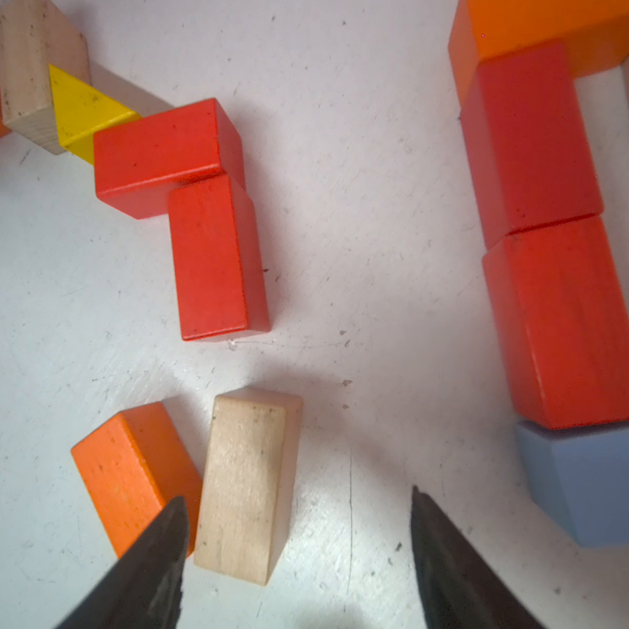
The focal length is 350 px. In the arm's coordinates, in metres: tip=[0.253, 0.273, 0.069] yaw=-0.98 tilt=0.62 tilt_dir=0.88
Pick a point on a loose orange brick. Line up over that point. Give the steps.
Loose orange brick: pixel (134, 479)
Where the gripper would land: (334, 458)
Gap right in the picture: about -0.077 m
Gap up in the picture: about -0.006 m
Picture right, in the arm's axes = (cos(yaw), sin(yaw)) = (cos(-0.98), sin(-0.98)) = (0.557, -0.830)
Picture up, in the arm's axes = (-sin(yaw), cos(yaw)) = (0.830, 0.557)
Move = gap right * picture right + gap up * picture up = -0.077 * (0.557, -0.830) + (-0.006) * (0.830, 0.557) = (-0.048, 0.061) m
Target = tip + move = (0.253, 0.273) + (-0.048, 0.061) = (0.205, 0.334) m
Distance to move = sqrt((-0.048)^2 + 0.061^2) = 0.078 m
Lined up before the move (within 0.02 m)? 0.078 >= 0.02, so no
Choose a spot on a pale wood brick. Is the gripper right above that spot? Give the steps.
Pale wood brick: pixel (247, 485)
Where the gripper would land: (334, 458)
Gap right in the picture: about -0.029 m
Gap up in the picture: about -0.004 m
Picture right, in the arm's axes = (cos(yaw), sin(yaw)) = (cos(-0.98), sin(-0.98)) = (0.557, -0.830)
Picture up, in the arm's axes = (-sin(yaw), cos(yaw)) = (0.830, 0.557)
Move = gap right * picture right + gap up * picture up = -0.029 * (0.557, -0.830) + (-0.004) * (0.830, 0.557) = (-0.019, 0.022) m
Target = tip + move = (0.253, 0.273) + (-0.019, 0.022) = (0.234, 0.295) m
Distance to move = sqrt((-0.019)^2 + 0.022^2) = 0.029 m
Lined up (within 0.02 m)? 0.029 >= 0.02, so no
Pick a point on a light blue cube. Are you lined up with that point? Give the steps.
Light blue cube: pixel (602, 479)
Where the gripper would land: (334, 458)
Gap right in the picture: about 0.085 m
Gap up in the picture: about 0.007 m (measured in the arm's xy plane; from this camera angle, the point appears below the landing spot)
Picture right, in the arm's axes = (cos(yaw), sin(yaw)) = (cos(-0.98), sin(-0.98)) = (0.557, -0.830)
Picture up, in the arm's axes = (-sin(yaw), cos(yaw)) = (0.830, 0.557)
Move = gap right * picture right + gap up * picture up = 0.085 * (0.557, -0.830) + 0.007 * (0.830, 0.557) = (0.053, -0.067) m
Target = tip + move = (0.253, 0.273) + (0.053, -0.067) = (0.306, 0.206) m
Distance to move = sqrt(0.053^2 + (-0.067)^2) = 0.085 m
Lined up (within 0.02 m)? 0.085 >= 0.02, so no
